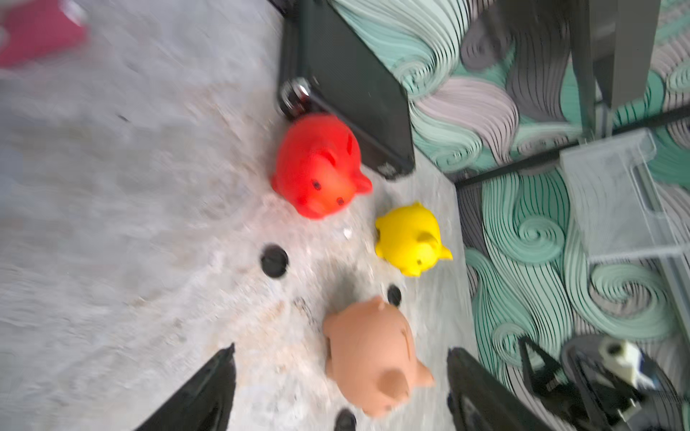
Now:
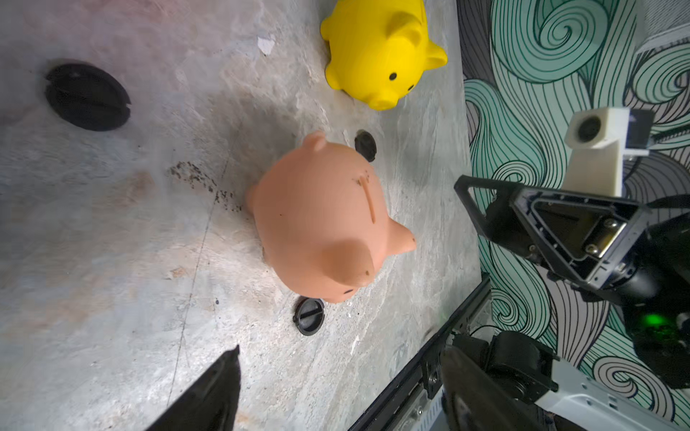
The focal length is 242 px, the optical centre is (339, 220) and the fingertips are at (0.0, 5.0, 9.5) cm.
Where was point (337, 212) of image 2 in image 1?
[389, 350]
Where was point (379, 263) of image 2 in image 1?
[411, 389]
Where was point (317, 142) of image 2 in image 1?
[380, 304]
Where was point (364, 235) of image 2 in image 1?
[404, 367]
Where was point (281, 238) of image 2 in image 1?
[352, 358]
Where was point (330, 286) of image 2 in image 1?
[379, 399]
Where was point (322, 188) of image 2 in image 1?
[380, 331]
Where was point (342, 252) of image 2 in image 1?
[391, 376]
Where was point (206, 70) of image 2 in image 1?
[319, 247]
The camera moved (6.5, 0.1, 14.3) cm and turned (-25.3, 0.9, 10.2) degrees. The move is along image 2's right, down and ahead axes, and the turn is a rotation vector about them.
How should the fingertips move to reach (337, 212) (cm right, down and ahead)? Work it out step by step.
Same point in image 1: (389, 350)
Lens distortion: small
Corrected for the turn = (389, 350) rotated by (25.3, -0.9, -10.2) degrees = (390, 224)
Shift in x = 390 − 337 = 53 px
Pixels from centre = 390 − 339 = 51 px
Depth = (focal length × move right − pixels from centre × move ahead) ÷ shift = (242 × 6.5 − 51 × 14.3) ÷ 53 = (1573 − 729.3) ÷ 53 = 843.7 ÷ 53 = 15.9 cm
Right of the camera = (x − centre x) × depth ÷ focal length = (337 − 339) × 15.9 ÷ 242 = -0.1 cm
Down from the camera = (y − centre y) × depth ÷ focal length = (212 − 220) × 15.9 ÷ 242 = -0.5 cm
Offset = (right, down, depth) − fingertips = (-0.1, -0.5, 15.9) − (0.0, 5.0, 9.5) = (-0.1, -5.5, 6.4) cm
If I closed now, would that point be between the fingertips? no
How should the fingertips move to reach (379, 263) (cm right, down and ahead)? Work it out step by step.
Same point in image 1: (411, 389)
Lens distortion: small
Corrected for the turn = (411, 389) rotated by (25.3, -0.9, -10.2) degrees = (411, 249)
Shift in x = 411 − 379 = 32 px
Pixels from centre = 411 − 339 = 72 px
Depth = (focal length × move right − pixels from centre × move ahead) ÷ shift = (242 × 6.5 − 72 × 14.3) ÷ 32 = (1573 − 1029.6) ÷ 32 = 543.4 ÷ 32 = 17.0 cm
Right of the camera ≈ 2.8 cm
Down from the camera ≈ 2.8 cm
Offset = (right, down, depth) − fingertips = (2.8, 2.8, 17.0) − (0.0, 5.0, 9.5) = (2.8, -2.2, 7.5) cm
If I closed now, would that point be between the fingertips? no
